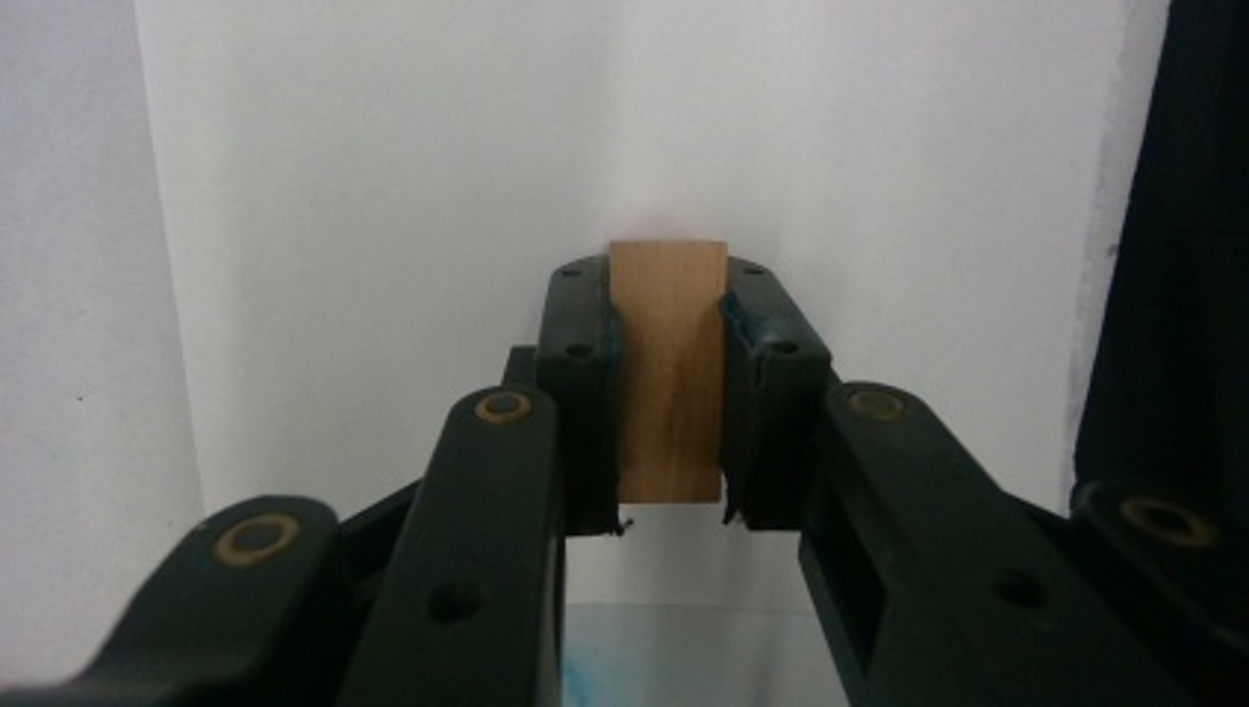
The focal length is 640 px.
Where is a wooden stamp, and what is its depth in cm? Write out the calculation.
Position in the image: (670, 369)
Edge pixels: (668, 243), (668, 502)
Span in the image = 502 − 243 = 259 px
Real span ≈ 3.9 cm
Depth = focal length × real span ÷ span in the image = 640 × 3.9 ÷ 259 = 9.6 cm
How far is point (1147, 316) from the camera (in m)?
0.105
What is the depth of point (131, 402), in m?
0.108
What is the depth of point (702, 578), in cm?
11.5
